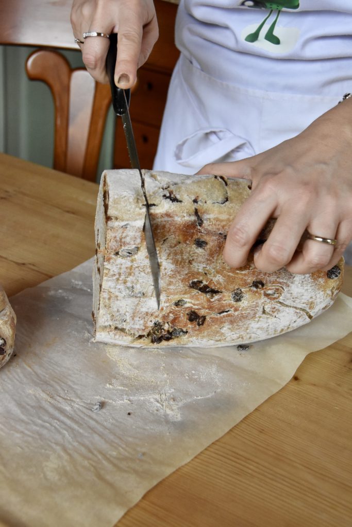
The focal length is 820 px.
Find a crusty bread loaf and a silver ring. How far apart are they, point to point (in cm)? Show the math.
Crusty bread loaf: at (190, 268), depth ≈ 59.6 cm
Silver ring: at (322, 239), depth ≈ 56.4 cm
Gap in the image plane ≈ 9.3 cm
Depth gap = 59.6 − 56.4 = 3.2 cm
Total distance = √(gap in the image plane² + depth gap²) = √(9.3² + 3.2²) = 9.8 cm
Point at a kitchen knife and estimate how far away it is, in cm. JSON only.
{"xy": [133, 155], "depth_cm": 58.0}
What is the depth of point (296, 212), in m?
0.553
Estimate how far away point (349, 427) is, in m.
0.567
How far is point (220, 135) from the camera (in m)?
0.777
